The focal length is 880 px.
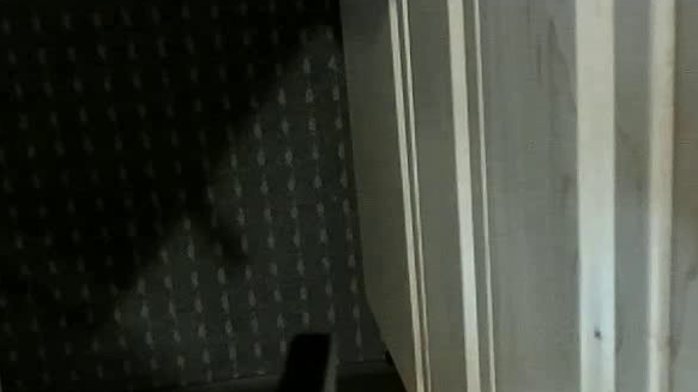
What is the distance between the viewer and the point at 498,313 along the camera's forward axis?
0.315m

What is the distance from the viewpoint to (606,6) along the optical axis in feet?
0.656

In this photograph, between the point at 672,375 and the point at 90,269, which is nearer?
the point at 672,375

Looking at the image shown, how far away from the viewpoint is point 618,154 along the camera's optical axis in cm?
19.8

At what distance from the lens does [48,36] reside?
801 mm

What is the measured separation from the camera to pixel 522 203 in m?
0.273

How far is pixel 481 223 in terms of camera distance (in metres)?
0.329

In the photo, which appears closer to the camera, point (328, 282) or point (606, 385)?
point (606, 385)

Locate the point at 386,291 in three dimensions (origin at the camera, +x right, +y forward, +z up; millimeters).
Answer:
(28, 635, -70)

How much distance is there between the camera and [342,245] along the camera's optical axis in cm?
86.0

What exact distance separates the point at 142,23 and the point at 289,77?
5.29 inches

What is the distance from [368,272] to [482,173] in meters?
0.449

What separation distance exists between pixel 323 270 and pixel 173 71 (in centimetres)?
23.1

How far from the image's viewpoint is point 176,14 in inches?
31.64

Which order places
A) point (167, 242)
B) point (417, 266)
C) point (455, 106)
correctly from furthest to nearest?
point (167, 242) > point (417, 266) > point (455, 106)

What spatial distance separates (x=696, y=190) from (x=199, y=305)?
74.0 cm

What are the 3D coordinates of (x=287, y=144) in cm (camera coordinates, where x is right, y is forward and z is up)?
(-5.6, 83.4, 4.7)

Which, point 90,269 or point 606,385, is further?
point 90,269

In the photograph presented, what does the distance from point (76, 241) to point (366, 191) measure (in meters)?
0.306

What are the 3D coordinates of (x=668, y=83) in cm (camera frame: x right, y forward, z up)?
(6.2, 17.0, 2.2)

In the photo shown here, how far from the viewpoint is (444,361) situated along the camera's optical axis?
0.427m

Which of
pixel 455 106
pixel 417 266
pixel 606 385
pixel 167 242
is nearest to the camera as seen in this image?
pixel 606 385

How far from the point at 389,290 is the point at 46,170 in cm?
37.6
